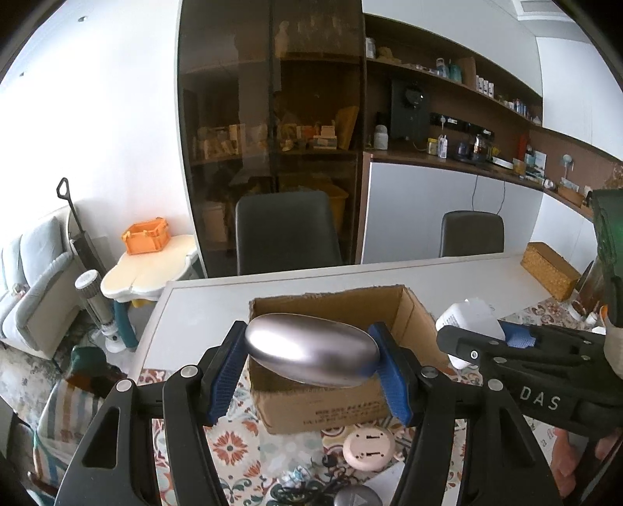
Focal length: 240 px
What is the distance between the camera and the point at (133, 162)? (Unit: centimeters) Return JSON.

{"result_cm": 113.0}

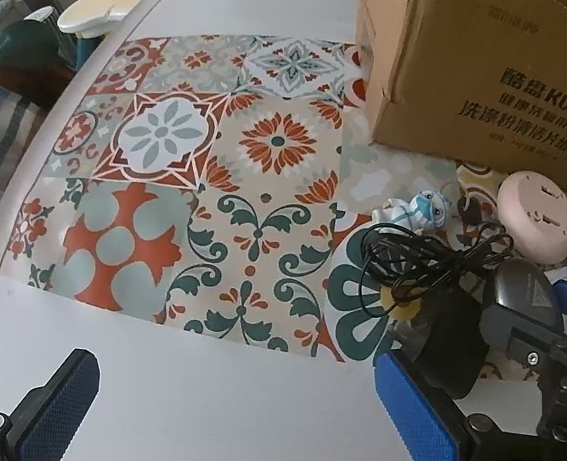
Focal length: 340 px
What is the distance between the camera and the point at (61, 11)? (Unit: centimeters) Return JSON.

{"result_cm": 121.5}

